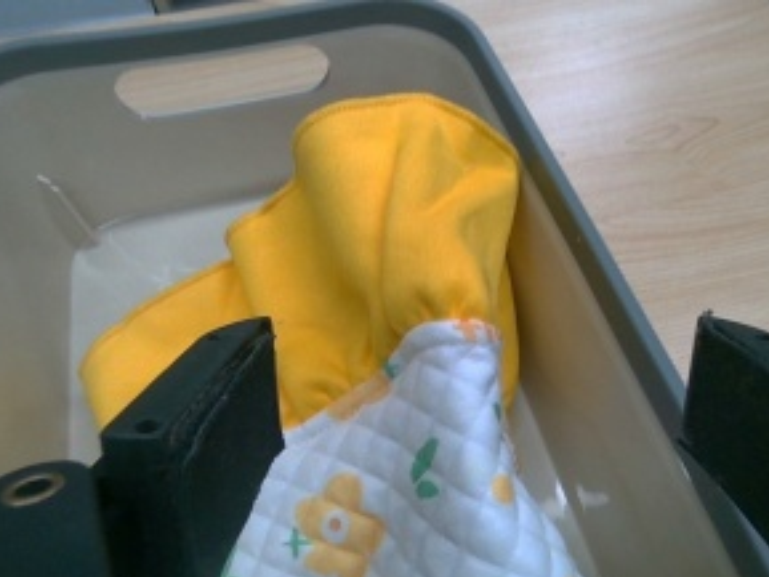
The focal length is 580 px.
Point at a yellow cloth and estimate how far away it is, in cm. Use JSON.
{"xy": [371, 248], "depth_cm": 15.9}
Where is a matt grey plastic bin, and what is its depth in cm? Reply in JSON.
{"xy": [41, 187], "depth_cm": 23.2}
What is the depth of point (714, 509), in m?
0.134
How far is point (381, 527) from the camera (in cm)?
15.3
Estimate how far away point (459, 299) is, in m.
0.144
